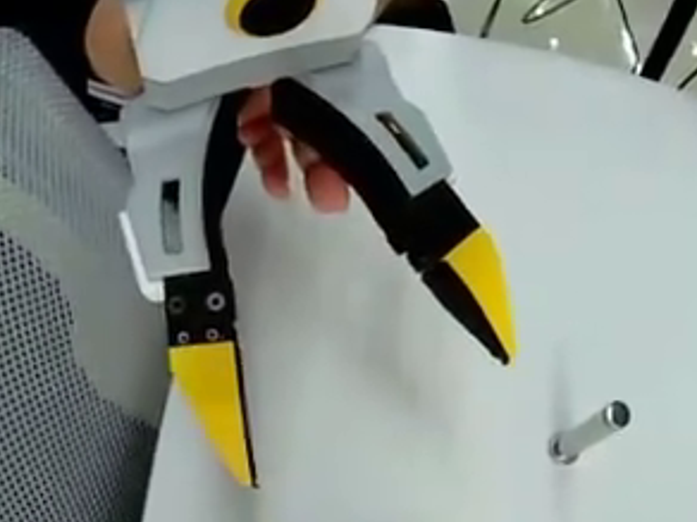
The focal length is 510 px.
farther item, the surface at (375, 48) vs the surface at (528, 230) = the surface at (528, 230)
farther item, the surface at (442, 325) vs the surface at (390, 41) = the surface at (390, 41)
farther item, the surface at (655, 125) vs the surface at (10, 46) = the surface at (655, 125)
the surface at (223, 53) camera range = 5.4 inches
